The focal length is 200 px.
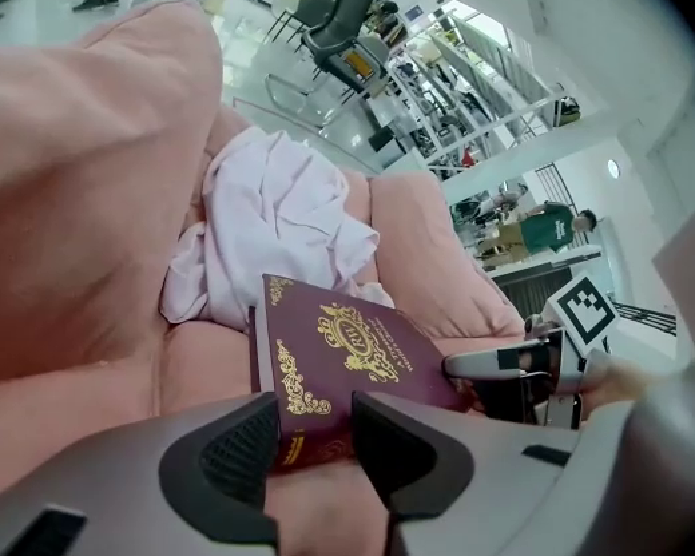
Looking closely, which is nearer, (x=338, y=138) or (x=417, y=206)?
(x=417, y=206)

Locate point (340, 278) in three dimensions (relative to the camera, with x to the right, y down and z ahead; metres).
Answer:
(-0.011, 0.001, 0.301)

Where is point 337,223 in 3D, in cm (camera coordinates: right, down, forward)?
(-1.4, -8.3, 30.5)

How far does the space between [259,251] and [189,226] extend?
0.266 feet

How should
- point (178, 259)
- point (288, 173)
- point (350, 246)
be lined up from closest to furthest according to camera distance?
point (178, 259)
point (288, 173)
point (350, 246)

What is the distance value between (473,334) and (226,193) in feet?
1.37

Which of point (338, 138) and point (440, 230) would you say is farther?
point (338, 138)

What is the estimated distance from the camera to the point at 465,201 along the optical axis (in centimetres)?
237.8

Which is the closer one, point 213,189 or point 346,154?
point 213,189

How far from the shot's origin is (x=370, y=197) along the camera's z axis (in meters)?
0.45

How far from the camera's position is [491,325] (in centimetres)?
31.0

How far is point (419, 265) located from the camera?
0.37 metres

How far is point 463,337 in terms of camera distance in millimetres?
327

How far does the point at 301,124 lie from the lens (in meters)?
1.24

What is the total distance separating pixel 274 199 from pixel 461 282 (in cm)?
33.0

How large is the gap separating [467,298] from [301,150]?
36.4 cm

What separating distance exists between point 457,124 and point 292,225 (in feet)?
8.93

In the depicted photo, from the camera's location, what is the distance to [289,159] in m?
0.26

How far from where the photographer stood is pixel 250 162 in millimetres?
217

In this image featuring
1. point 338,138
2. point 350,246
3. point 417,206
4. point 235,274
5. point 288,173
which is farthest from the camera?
point 338,138

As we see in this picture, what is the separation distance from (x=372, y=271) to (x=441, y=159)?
238.2cm

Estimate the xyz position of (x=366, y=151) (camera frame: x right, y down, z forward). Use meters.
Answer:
(0.228, -1.289, 1.920)

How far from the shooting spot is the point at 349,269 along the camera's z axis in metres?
0.32
